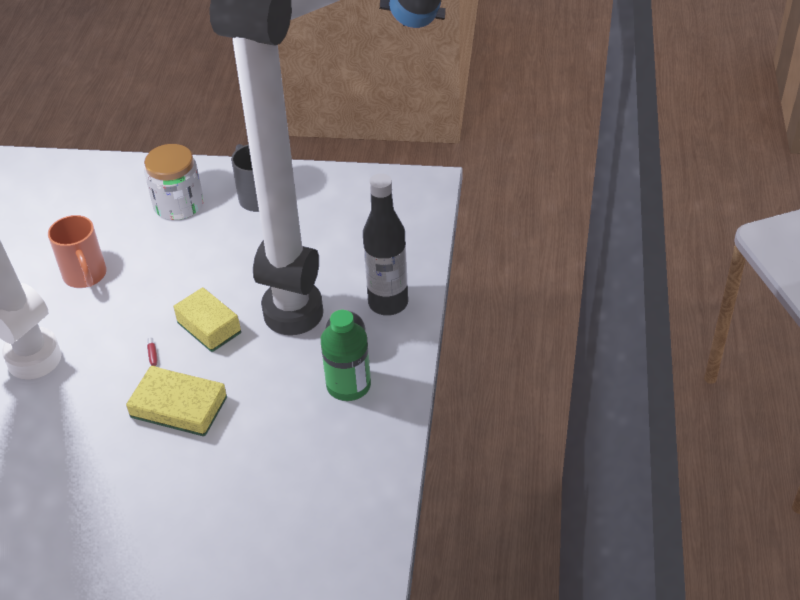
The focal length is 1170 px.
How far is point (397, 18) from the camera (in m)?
1.828
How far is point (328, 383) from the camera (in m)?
1.587
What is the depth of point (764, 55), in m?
3.610
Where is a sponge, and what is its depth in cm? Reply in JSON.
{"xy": [207, 319], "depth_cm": 166.0}
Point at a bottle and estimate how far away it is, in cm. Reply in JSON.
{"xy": [345, 358], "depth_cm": 153.2}
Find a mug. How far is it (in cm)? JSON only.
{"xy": [77, 251], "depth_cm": 171.1}
